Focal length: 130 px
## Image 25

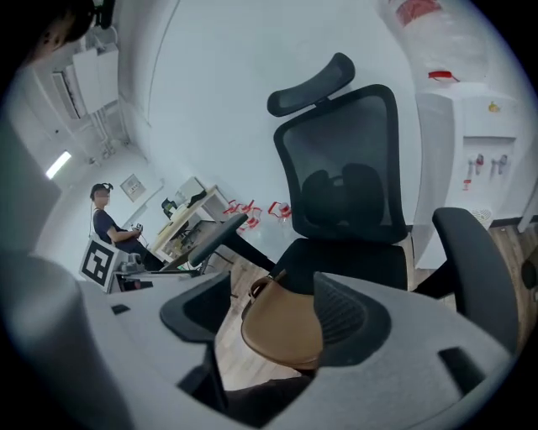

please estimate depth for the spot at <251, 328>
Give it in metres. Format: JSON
{"answer_m": 0.251}
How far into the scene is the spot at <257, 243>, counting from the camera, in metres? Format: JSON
{"answer_m": 0.878}
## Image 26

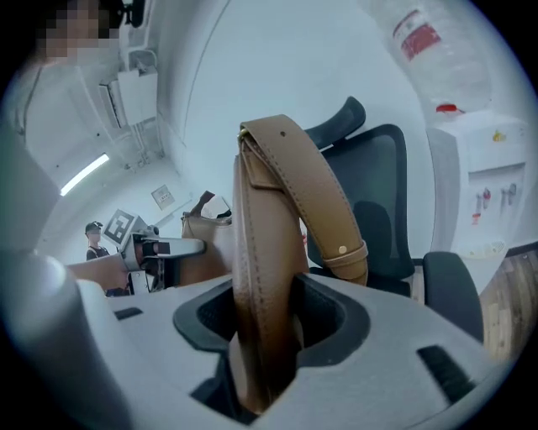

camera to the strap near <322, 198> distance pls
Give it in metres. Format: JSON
{"answer_m": 0.101}
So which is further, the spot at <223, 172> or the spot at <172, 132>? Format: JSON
{"answer": "spot at <172, 132>"}
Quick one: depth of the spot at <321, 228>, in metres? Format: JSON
{"answer_m": 0.102}
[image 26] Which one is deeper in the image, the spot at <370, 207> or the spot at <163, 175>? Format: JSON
{"answer": "spot at <163, 175>"}
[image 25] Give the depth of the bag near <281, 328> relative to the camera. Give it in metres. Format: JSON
{"answer_m": 0.259}
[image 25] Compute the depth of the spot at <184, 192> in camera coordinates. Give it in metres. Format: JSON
{"answer_m": 1.475}
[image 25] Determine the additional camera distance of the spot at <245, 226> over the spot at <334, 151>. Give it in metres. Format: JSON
{"answer_m": 0.427}
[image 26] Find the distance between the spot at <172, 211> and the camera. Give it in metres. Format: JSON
{"answer_m": 2.901}
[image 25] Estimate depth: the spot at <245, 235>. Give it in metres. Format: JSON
{"answer_m": 0.841}
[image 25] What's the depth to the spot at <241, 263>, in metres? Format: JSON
{"answer_m": 1.286}
